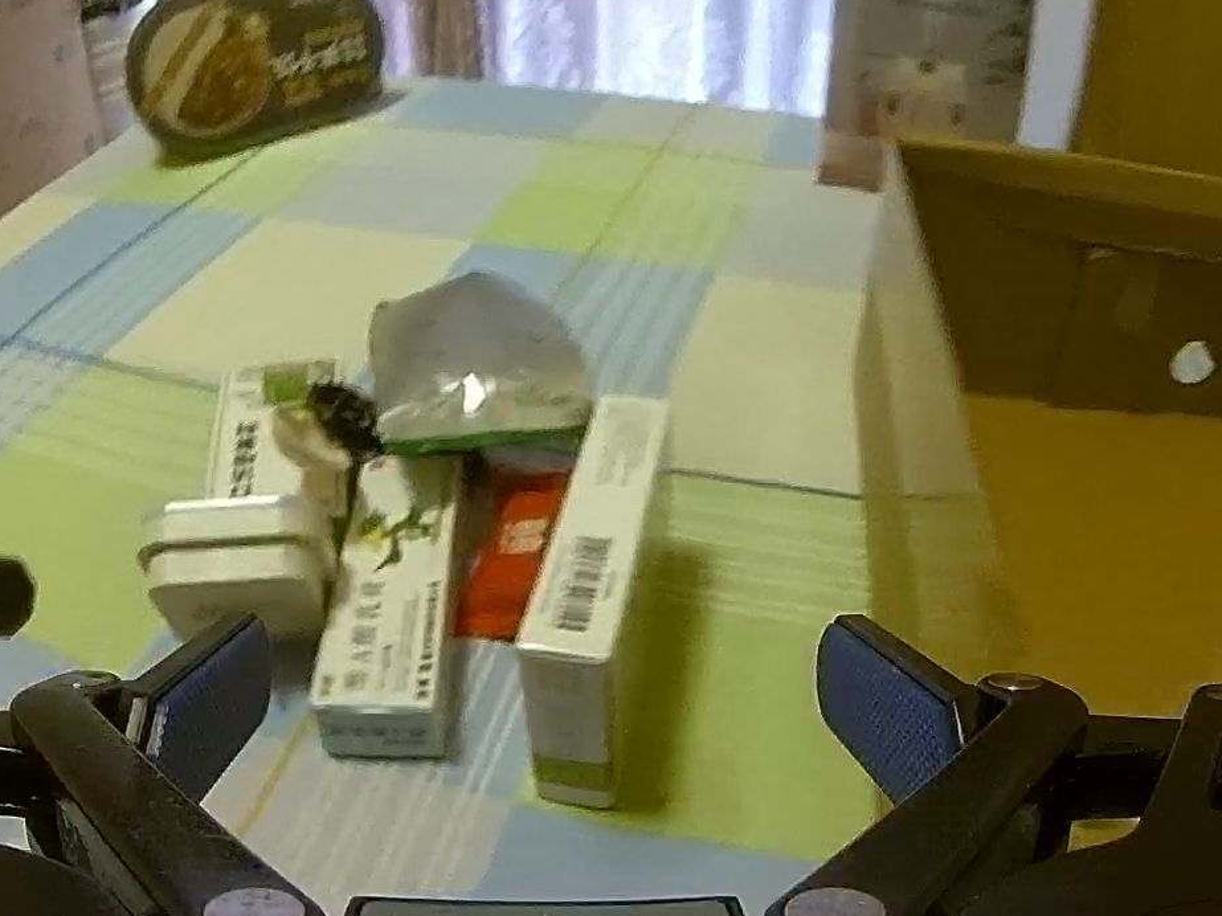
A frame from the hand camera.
The true width of the cardboard box at (571,661) is 2.6 cm.
